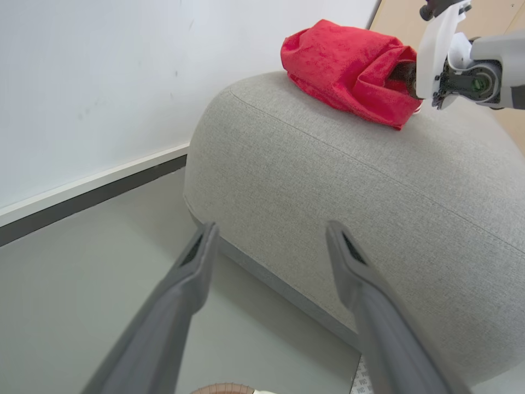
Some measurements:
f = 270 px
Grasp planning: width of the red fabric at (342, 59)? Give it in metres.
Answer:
0.102 m
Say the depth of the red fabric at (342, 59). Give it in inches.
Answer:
12.9 in
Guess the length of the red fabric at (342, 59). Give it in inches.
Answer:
7.2 in
